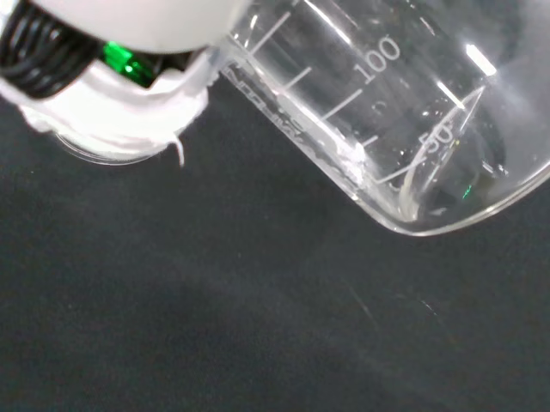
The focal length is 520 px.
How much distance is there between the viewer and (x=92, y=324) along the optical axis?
207 millimetres

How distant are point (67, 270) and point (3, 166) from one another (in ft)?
0.168

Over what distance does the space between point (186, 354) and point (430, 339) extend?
0.116 meters

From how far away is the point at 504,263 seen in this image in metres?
0.283

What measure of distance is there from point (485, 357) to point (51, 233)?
8.20 inches

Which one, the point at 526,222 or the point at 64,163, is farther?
the point at 526,222

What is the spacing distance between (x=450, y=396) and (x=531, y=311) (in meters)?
0.070

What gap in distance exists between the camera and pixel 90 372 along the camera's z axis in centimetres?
20.1

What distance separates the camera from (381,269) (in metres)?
0.258

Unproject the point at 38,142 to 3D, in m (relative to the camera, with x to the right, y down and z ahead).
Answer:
(-0.102, -0.028, 0.226)

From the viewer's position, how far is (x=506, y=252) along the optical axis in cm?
28.6

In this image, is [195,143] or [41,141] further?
[195,143]

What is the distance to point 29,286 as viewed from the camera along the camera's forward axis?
205mm

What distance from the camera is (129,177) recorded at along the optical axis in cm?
23.3

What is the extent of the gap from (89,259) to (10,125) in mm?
68

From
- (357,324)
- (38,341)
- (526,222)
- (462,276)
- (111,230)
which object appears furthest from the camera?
(526,222)

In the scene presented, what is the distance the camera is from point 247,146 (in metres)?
0.258

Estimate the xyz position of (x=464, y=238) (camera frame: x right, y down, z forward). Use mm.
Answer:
(99, 17, 280)

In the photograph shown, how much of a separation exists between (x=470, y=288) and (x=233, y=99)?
0.155 meters

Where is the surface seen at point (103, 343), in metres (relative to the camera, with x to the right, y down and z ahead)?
(-0.068, 0.053, 0.206)

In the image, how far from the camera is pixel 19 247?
0.684 feet

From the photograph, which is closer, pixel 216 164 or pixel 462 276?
pixel 216 164

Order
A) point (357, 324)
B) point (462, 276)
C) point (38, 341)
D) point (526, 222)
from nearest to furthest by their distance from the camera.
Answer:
point (38, 341), point (357, 324), point (462, 276), point (526, 222)
